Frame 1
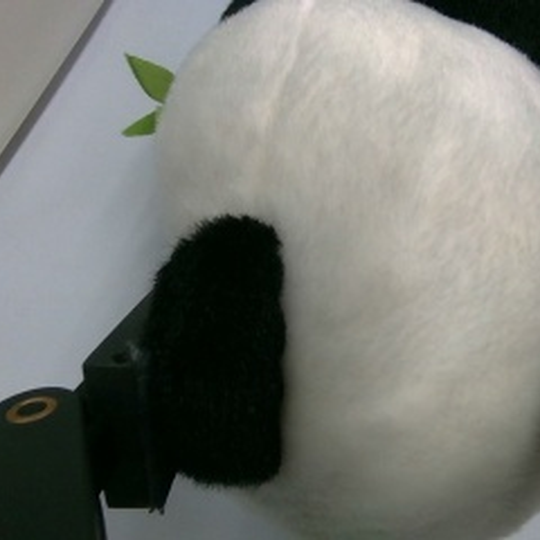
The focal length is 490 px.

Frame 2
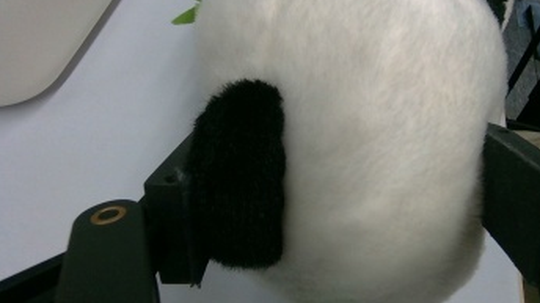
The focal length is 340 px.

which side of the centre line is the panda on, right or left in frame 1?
right
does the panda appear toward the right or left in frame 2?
right
